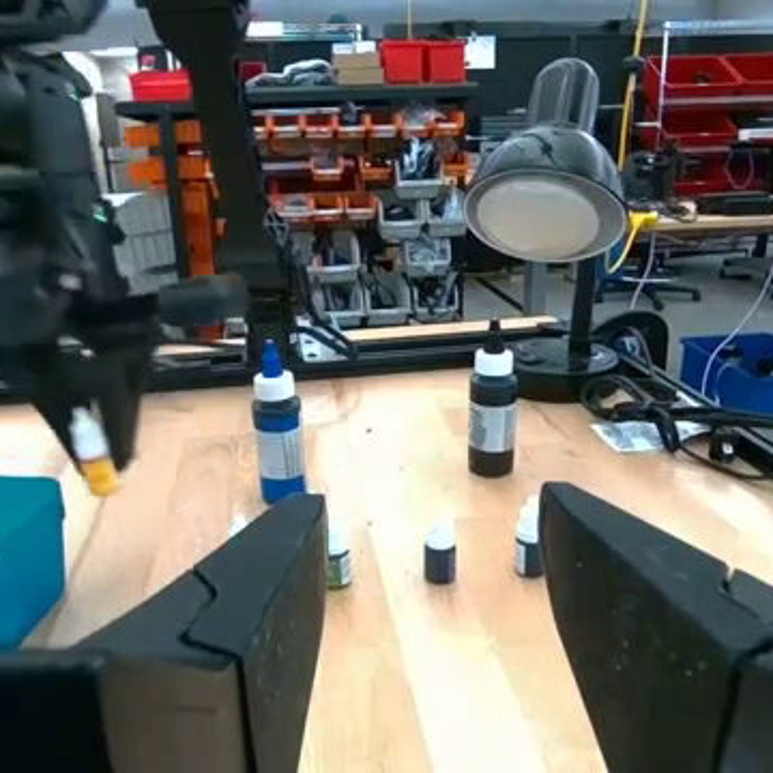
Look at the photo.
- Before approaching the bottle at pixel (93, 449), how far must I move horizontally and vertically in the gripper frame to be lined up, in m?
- Left by 0.158m, down by 0.103m.
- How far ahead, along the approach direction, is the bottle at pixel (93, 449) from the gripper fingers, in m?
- Around 0.238m.
